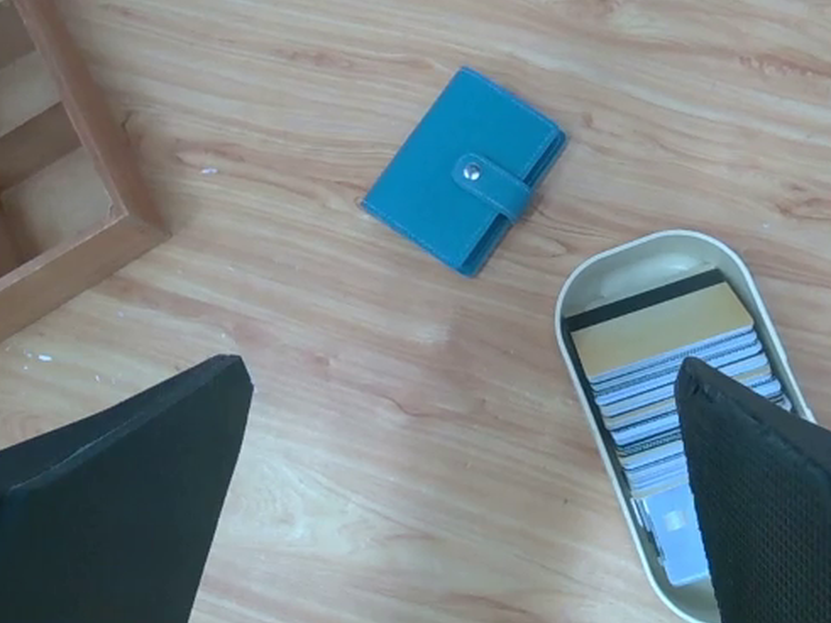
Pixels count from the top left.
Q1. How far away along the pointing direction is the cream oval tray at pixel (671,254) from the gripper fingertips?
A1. Roughly 175 mm.

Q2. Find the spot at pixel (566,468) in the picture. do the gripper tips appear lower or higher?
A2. Higher.

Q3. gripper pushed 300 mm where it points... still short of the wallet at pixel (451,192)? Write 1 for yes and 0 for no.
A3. 0

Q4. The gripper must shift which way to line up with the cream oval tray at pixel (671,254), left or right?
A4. Right.

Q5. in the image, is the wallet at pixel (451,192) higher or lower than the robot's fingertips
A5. Higher.

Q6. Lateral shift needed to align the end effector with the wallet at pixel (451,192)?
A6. Left 13 mm.

